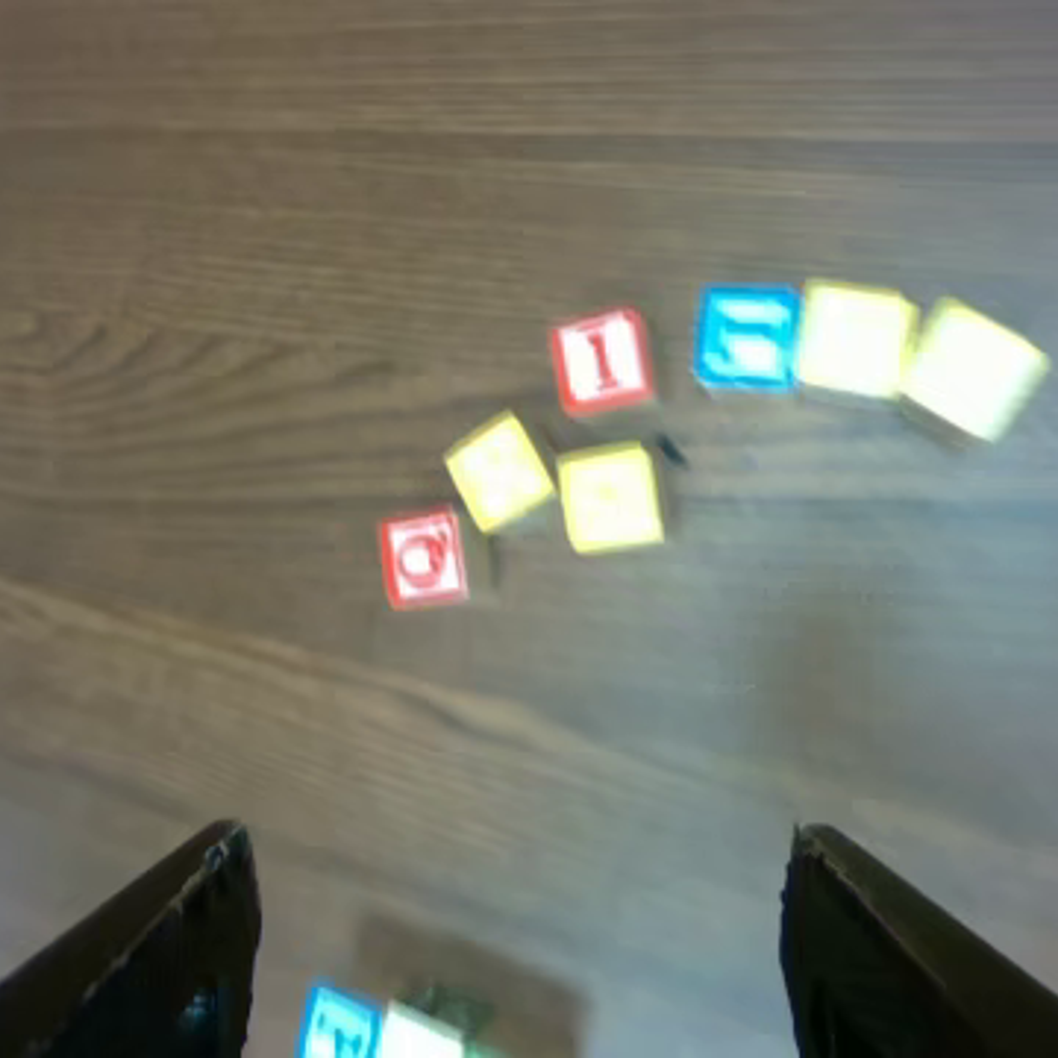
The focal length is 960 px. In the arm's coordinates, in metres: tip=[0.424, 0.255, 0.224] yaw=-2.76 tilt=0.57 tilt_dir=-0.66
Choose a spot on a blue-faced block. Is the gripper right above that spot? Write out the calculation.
Blue-faced block: pixel (742, 354)
Where the gripper would land: (731, 669)
Gap right in the picture ~ 0.005 m
Gap up in the picture ~ 0.099 m
Picture right, in the arm's axes = (cos(yaw), sin(yaw)) = (cos(-2.76), sin(-2.76)) = (-0.928, -0.372)
Picture up, in the arm's axes = (-sin(yaw), cos(yaw)) = (0.372, -0.928)
Move = gap right * picture right + gap up * picture up = 0.005 * (-0.928, -0.372) + 0.099 * (0.372, -0.928) = (0.032, -0.094) m
Target = tip + move = (0.424, 0.255) + (0.032, -0.094) = (0.456, 0.161) m
Distance to move = sqrt(0.032**2 + (-0.094)**2) = 0.099 m
Lined up (within 0.02 m)? 0.099 >= 0.02, so no
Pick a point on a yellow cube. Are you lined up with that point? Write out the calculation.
Yellow cube: pixel (501, 474)
Where the gripper would land: (731, 669)
Gap right in the picture ~ -0.073 m
Gap up in the picture ~ 0.064 m
Picture right, in the arm's axes = (cos(yaw), sin(yaw)) = (cos(-2.76), sin(-2.76)) = (-0.928, -0.372)
Picture up, in the arm's axes = (-sin(yaw), cos(yaw)) = (0.372, -0.928)
Move = gap right * picture right + gap up * picture up = -0.073 * (-0.928, -0.372) + 0.064 * (0.372, -0.928) = (0.092, -0.032) m
Target = tip + move = (0.424, 0.255) + (0.092, -0.032) = (0.516, 0.223) m
Distance to move = sqrt(0.092**2 + (-0.032)**2) = 0.097 m
Lined up (within 0.02 m)? 0.097 >= 0.02, so no
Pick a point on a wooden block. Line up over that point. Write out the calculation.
Wooden block: pixel (977, 368)
Where the gripper would land: (731, 669)
Gap right in the picture ~ 0.072 m
Gap up in the picture ~ 0.090 m
Picture right, in the arm's axes = (cos(yaw), sin(yaw)) = (cos(-2.76), sin(-2.76)) = (-0.928, -0.372)
Picture up, in the arm's axes = (-sin(yaw), cos(yaw)) = (0.372, -0.928)
Move = gap right * picture right + gap up * picture up = 0.072 * (-0.928, -0.372) + 0.090 * (0.372, -0.928) = (-0.033, -0.110) m
Target = tip + move = (0.424, 0.255) + (-0.033, -0.110) = (0.391, 0.145) m
Distance to move = sqrt((-0.033)**2 + (-0.110)**2) = 0.115 m
Lined up to begin with (within 0.02 m)? 0.115 >= 0.02, so no
